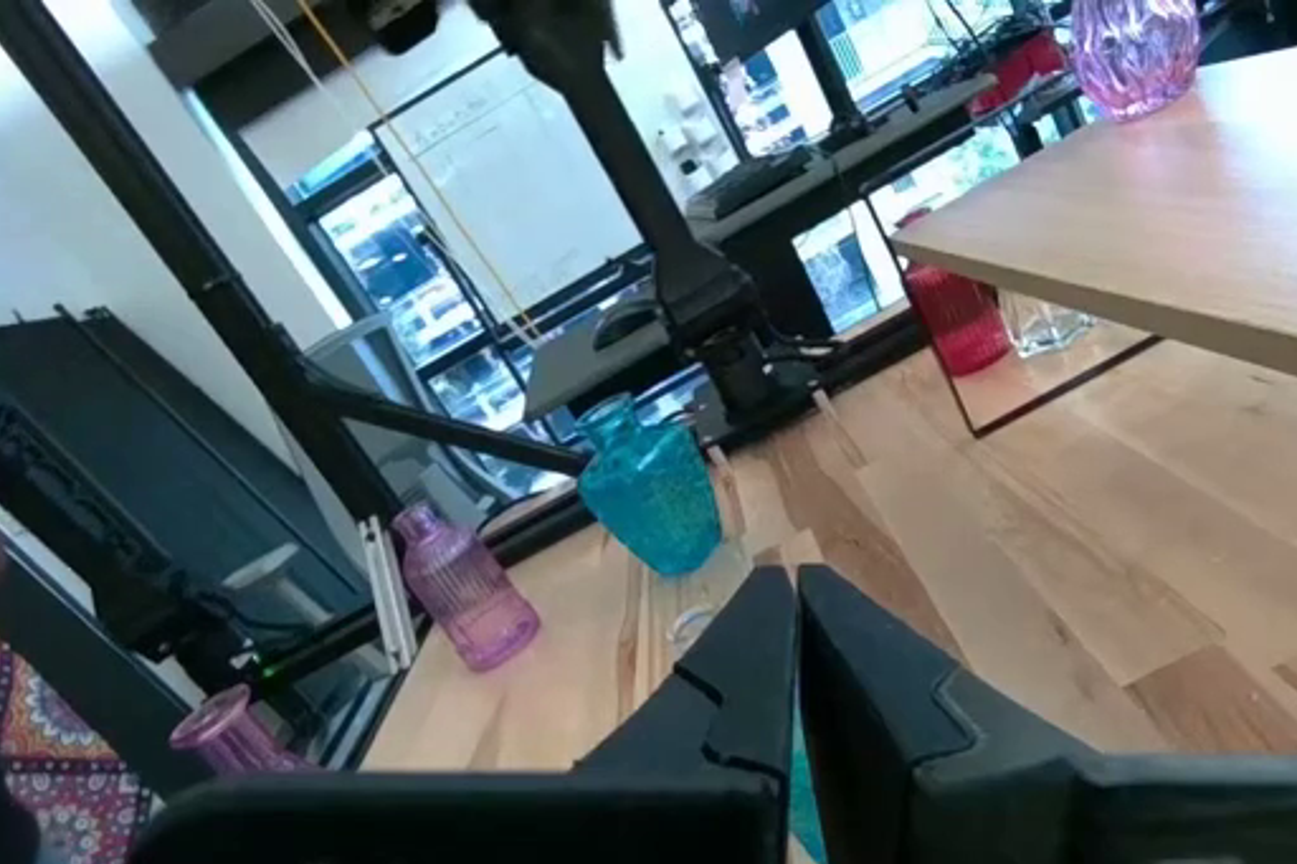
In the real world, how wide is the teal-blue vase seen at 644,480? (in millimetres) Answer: 87 mm.
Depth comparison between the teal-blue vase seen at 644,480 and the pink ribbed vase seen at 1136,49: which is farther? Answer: The teal-blue vase.
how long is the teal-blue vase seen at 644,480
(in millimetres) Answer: 129 mm.
